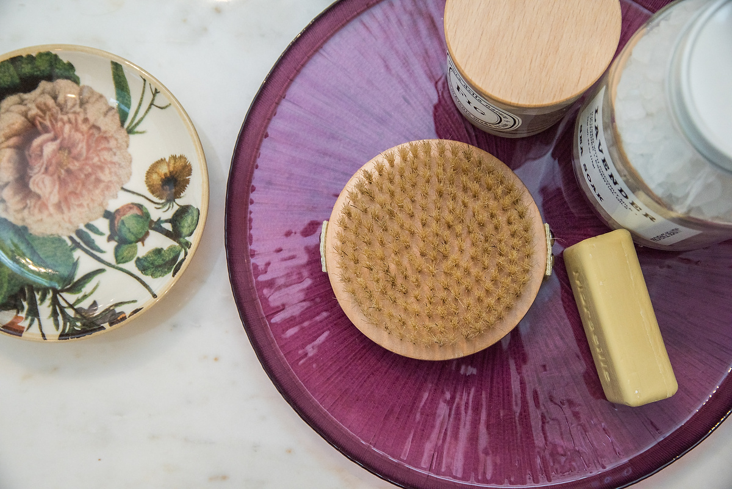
What's the distance between the jar label at pixel [615, 184] and the bar of soap at pixel [620, 320]?
A: 15.0 cm B: 1.6 cm C: 3.4 cm D: 7.1 cm
Answer: D
If you stretched a string from the dry body brush at pixel [436, 249] straight to point [499, 251], how long would it be?
A: 1.9 cm B: 5.8 cm C: 3.3 cm
Answer: C
am i right that the bar of soap at pixel [620, 320] is further from camera than point [576, 201]
A: No B: Yes
Answer: A
What distance is the jar label at pixel [615, 184] from the camera at?
A: 45.7 cm B: 26.7 cm C: 15.5 cm
Answer: B
Give me the depth of the dry body brush at pixel [436, 249].
A: 15.2 cm B: 8.1 cm C: 28.6 cm
Answer: C
Given 80 cm, is point [293, 312] nearer the camera than that?
A: No B: Yes
Answer: B
How far off is point [698, 317] from whoever took this picture?
A: 31.4 cm B: 15.3 cm
Answer: A
What's the range from the camera to point [499, 251]?
A: 18.9 cm B: 12.6 cm C: 28.3 cm D: 8.4 cm
Answer: C
